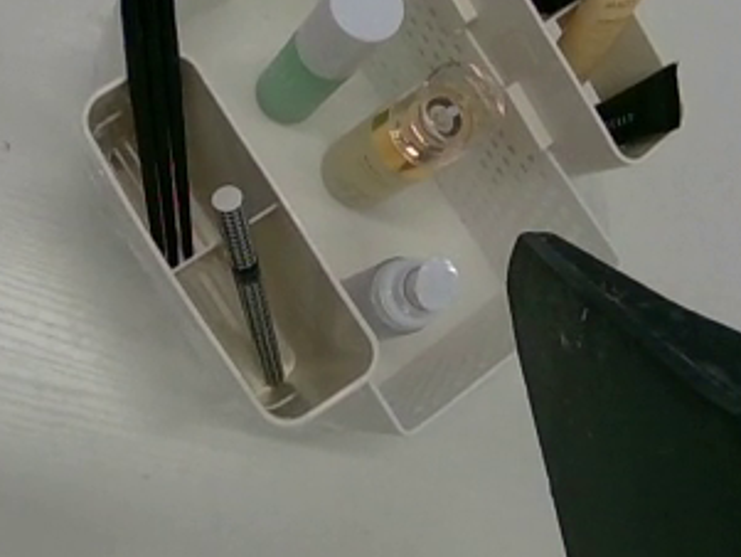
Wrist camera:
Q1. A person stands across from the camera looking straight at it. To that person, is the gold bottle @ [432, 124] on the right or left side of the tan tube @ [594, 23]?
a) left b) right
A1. b

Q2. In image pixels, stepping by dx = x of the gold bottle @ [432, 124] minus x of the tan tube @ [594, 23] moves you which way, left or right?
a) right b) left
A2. b

